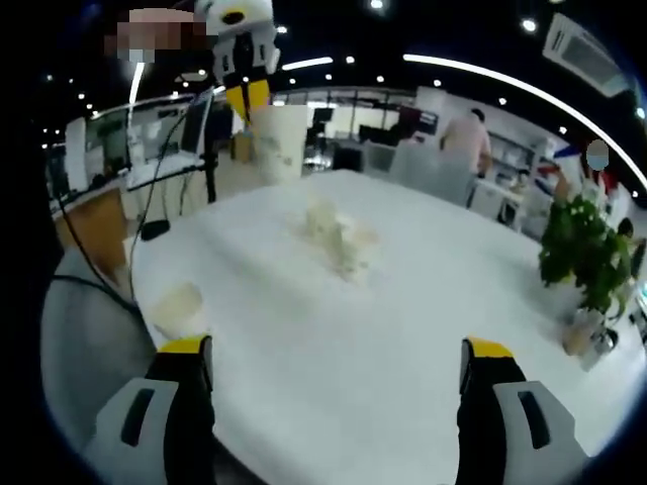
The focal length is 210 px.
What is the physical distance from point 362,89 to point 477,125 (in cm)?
390.8

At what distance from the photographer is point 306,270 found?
1.333ft

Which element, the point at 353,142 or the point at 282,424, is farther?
the point at 353,142

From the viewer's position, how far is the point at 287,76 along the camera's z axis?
4.367 m

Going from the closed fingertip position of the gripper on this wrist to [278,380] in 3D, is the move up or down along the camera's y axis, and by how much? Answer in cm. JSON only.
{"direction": "down", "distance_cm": 10.5}

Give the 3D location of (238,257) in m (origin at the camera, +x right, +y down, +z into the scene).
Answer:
(-0.197, 0.023, 0.413)

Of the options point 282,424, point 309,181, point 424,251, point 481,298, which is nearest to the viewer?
point 282,424

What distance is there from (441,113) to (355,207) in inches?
183.15

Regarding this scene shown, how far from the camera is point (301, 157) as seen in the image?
0.220m

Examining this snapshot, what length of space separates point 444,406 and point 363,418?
0.352 ft

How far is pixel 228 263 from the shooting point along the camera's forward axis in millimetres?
393

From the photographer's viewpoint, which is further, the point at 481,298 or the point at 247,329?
the point at 481,298

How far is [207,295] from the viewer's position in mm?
310

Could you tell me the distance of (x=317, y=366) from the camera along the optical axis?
0.239 metres

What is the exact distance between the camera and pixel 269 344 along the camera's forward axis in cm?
25.7

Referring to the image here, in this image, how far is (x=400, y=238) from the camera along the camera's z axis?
55.9 centimetres

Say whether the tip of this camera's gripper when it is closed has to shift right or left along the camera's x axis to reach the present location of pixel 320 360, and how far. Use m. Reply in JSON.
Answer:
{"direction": "left", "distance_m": 0.027}

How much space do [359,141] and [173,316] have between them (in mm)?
4886

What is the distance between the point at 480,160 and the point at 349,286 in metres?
2.423

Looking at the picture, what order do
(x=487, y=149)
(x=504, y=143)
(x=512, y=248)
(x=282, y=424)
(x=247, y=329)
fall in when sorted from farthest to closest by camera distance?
(x=504, y=143) > (x=487, y=149) > (x=512, y=248) > (x=247, y=329) > (x=282, y=424)

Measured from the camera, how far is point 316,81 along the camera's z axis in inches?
178.49

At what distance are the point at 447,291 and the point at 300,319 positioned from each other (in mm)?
293

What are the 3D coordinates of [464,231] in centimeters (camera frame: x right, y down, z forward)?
(47.4, -5.1, 67.5)

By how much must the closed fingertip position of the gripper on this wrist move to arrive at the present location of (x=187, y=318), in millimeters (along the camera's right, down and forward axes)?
(-149, 14, 32)

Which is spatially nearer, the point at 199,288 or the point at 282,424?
the point at 282,424

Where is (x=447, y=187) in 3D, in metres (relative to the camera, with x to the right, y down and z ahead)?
(0.601, -0.309, 0.993)

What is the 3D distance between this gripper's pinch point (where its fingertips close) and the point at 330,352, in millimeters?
158
